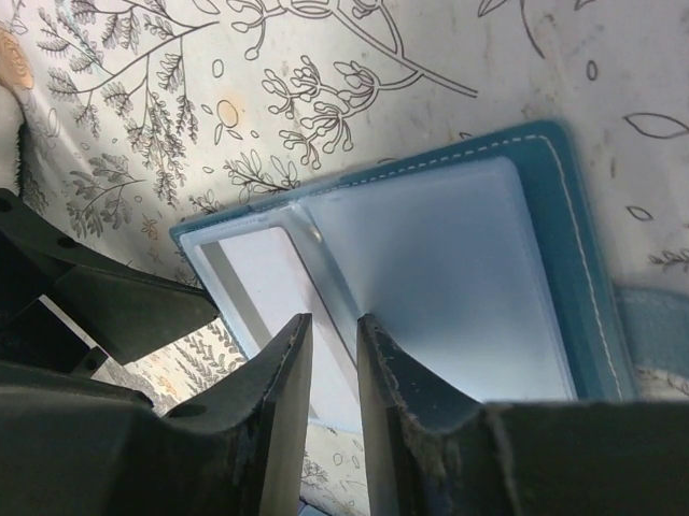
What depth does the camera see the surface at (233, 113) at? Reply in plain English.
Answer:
Roughly 14.5 cm from the viewpoint.
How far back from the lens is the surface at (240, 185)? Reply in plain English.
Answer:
About 16.2 cm from the camera.
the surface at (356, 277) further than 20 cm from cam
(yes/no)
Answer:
no
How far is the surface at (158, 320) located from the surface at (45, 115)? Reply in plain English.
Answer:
Close to 11.6 cm.
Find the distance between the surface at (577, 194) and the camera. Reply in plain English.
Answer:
Around 9.5 cm.
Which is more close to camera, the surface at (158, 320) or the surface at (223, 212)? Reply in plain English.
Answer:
The surface at (223, 212) is the nearer one.
